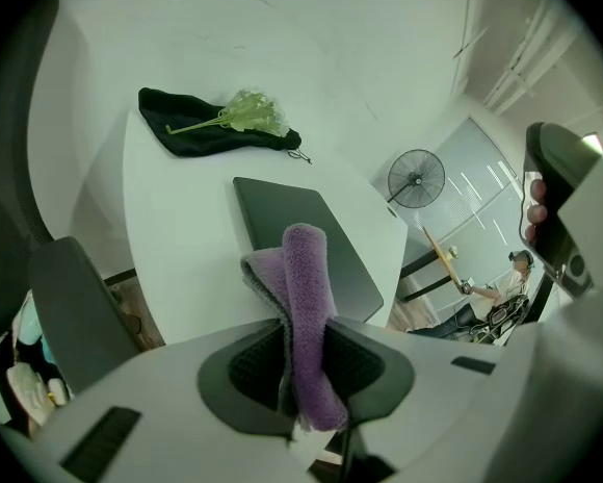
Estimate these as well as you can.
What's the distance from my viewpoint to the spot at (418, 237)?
2144 mm.

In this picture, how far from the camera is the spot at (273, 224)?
172 mm.

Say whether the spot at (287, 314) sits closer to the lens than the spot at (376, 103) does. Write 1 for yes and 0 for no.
1

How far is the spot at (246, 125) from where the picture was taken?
270 mm.

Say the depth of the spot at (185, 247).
114 mm.

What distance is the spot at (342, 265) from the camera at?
194 mm.

